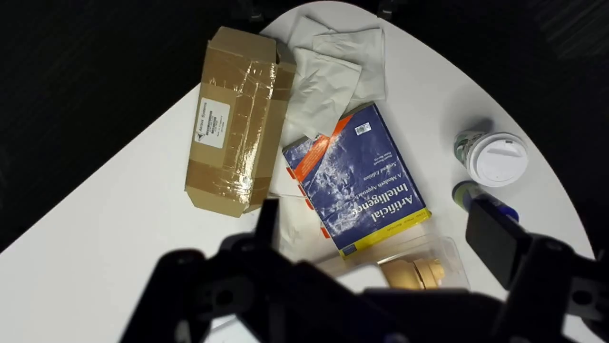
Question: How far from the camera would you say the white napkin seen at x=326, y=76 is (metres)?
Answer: Maybe 0.599 m.

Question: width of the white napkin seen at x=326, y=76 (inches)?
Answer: Best guess: 3.9 in.

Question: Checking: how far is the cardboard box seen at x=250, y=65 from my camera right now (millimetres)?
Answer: About 554 mm from the camera.

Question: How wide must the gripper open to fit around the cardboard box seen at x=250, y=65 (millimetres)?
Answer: Probably around 145 mm.

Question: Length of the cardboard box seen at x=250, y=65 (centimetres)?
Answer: My estimate is 31.3 cm.

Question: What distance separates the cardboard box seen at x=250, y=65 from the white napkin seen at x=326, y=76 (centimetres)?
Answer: Approximately 13.1 cm.

